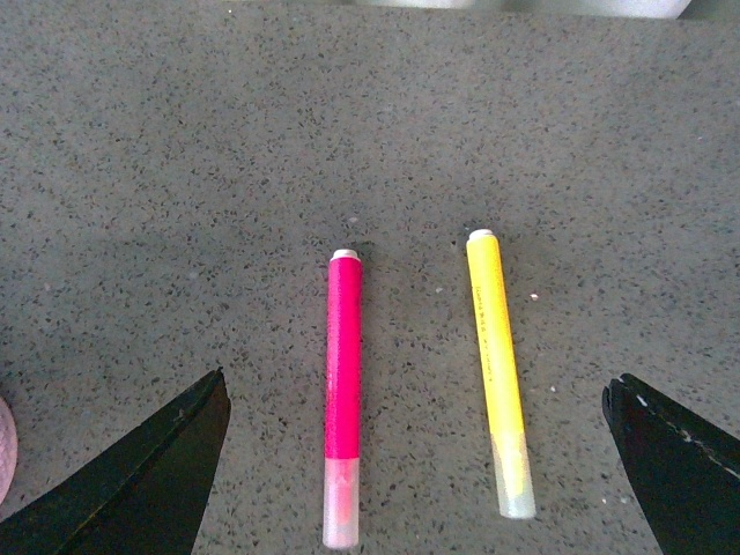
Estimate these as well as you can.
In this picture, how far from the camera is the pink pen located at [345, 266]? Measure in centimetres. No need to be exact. 22
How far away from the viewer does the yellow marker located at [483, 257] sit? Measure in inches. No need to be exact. 9
